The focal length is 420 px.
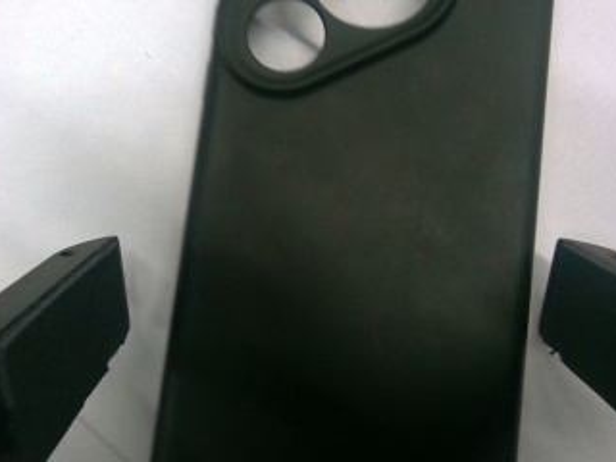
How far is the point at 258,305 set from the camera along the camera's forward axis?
98mm

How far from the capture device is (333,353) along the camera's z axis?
8.6 cm

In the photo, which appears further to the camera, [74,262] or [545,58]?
[545,58]

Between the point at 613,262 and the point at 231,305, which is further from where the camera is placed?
the point at 231,305

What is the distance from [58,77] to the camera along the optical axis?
0.11m

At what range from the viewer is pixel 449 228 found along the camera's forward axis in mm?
87

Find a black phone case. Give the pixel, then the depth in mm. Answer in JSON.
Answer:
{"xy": [368, 239], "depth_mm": 87}

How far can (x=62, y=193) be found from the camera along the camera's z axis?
0.10 metres

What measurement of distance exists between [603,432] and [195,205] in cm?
10.7

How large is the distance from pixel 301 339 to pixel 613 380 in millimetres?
56

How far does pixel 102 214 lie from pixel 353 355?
7.0cm

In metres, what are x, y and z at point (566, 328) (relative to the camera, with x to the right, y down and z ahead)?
(0.048, 0.018, 0.079)

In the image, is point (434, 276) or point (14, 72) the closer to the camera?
point (434, 276)

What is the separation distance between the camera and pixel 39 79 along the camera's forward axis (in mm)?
107

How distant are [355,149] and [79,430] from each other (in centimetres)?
9.3

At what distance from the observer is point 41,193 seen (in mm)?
104

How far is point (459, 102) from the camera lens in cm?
8.8

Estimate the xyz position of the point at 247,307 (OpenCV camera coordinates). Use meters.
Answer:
(-0.014, 0.018, 0.098)
